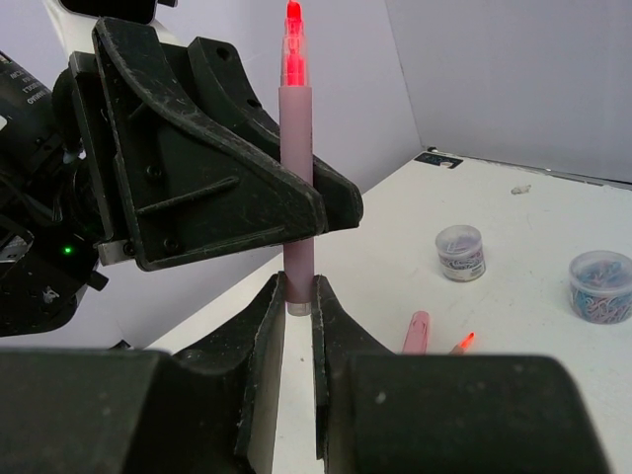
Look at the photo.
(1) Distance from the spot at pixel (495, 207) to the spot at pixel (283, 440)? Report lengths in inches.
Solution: Roughly 18.1 inches.
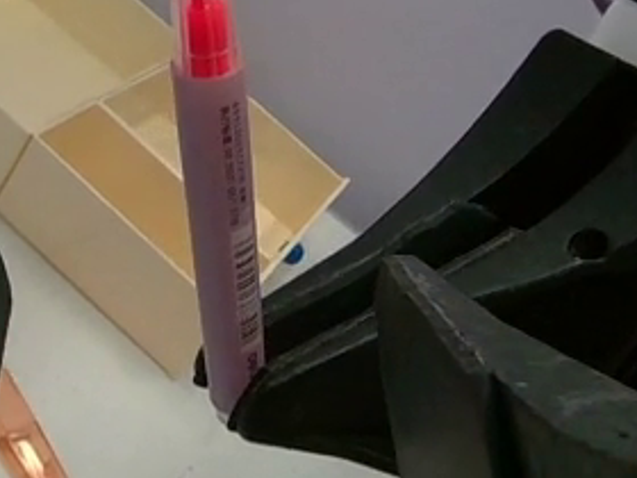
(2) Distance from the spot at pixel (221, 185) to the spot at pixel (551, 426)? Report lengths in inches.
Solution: Roughly 2.6 inches.
